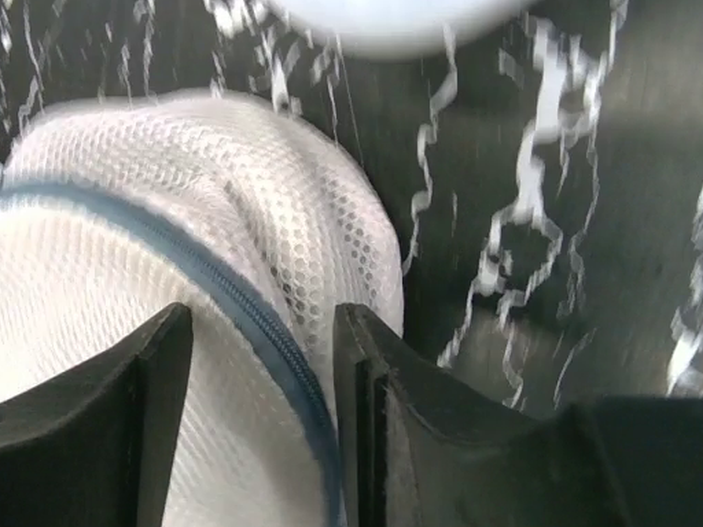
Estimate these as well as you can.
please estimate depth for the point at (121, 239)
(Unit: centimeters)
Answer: 14.4 centimeters
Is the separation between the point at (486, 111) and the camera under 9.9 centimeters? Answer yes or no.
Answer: No
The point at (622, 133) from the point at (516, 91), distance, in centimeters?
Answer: 3.5 centimeters
